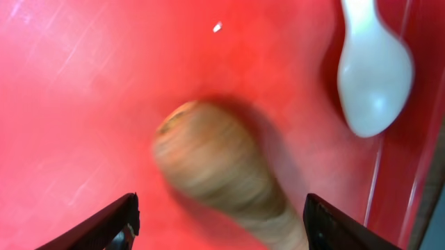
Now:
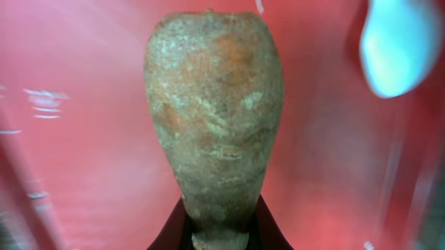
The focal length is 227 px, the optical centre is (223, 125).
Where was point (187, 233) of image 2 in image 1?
on the gripper
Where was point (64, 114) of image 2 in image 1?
out of view
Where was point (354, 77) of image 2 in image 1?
[325, 120]
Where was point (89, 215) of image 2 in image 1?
out of view
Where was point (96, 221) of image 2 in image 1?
out of view
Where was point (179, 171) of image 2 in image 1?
moved
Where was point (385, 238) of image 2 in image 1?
out of view
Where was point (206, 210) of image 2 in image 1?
moved
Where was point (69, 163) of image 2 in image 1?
out of view
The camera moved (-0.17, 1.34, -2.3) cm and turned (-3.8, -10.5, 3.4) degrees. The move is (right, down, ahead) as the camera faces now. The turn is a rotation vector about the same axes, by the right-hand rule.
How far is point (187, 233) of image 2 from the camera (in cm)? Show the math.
In image 1: it moves with the camera, so can't triangulate
Depth ≈ 7.3 cm
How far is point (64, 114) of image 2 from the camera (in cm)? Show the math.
In image 1: out of view, so can't triangulate
Depth ≈ 15.1 cm
